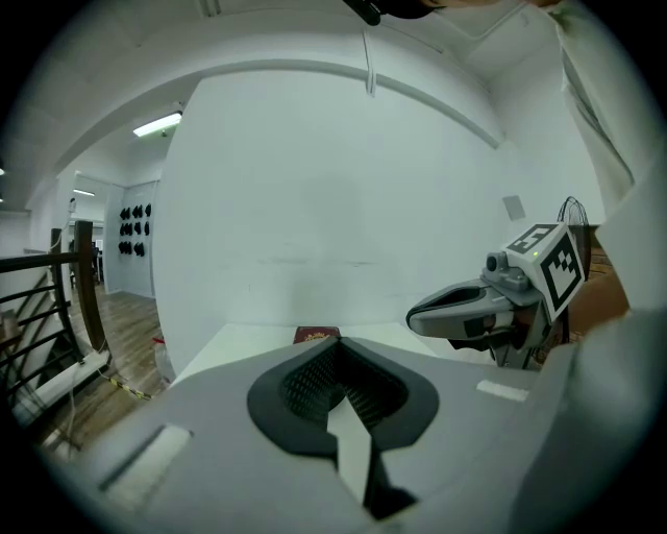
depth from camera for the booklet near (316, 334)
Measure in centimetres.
approx. 50.4 cm
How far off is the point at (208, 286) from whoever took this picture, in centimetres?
approx. 55.4 cm
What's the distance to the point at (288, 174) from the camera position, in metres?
approx. 0.565 m
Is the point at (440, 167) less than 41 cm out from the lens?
nope
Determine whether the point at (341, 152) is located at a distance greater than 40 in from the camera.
nope
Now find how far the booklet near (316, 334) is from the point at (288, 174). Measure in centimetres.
approx. 61.1 cm
